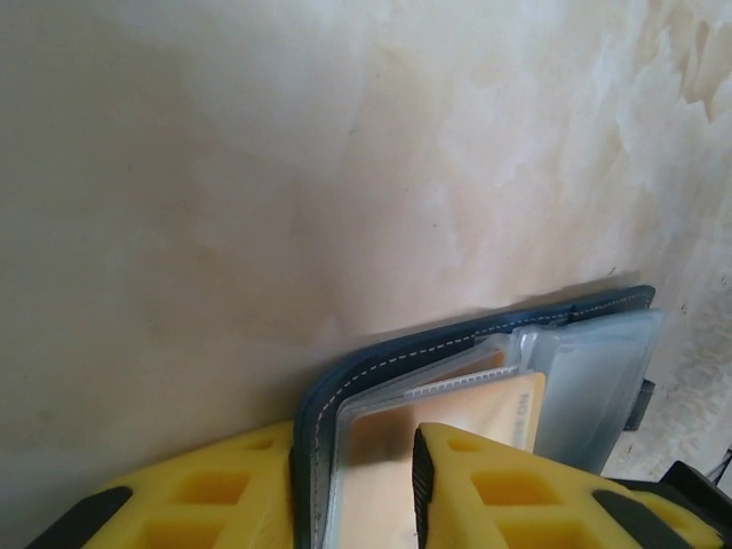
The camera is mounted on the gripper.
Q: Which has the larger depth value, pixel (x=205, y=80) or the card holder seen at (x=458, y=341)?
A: card holder seen at (x=458, y=341)
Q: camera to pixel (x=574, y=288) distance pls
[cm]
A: 14.4
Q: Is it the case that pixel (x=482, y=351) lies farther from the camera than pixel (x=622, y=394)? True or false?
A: False.
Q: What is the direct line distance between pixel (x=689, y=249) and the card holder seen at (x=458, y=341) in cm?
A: 15.8
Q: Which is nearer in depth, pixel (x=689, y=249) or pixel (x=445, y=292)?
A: pixel (x=445, y=292)
